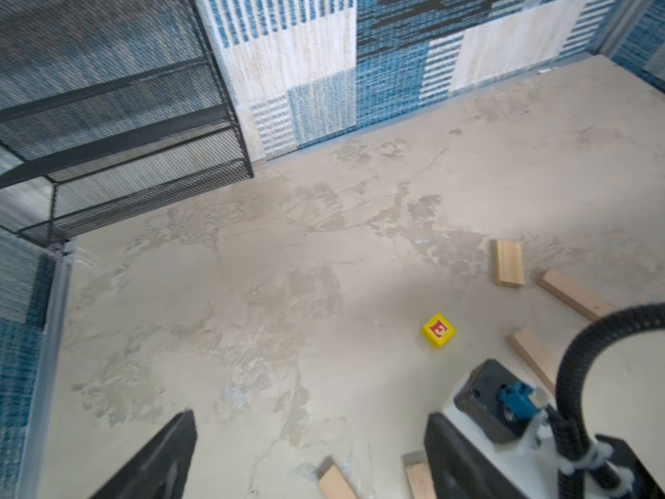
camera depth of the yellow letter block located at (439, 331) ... 36.2 cm.
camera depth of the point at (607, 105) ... 55.0 cm.
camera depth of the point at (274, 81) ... 45.6 cm.
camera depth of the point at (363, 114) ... 57.1 cm.
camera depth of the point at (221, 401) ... 35.3 cm.
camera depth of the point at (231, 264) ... 44.1 cm.
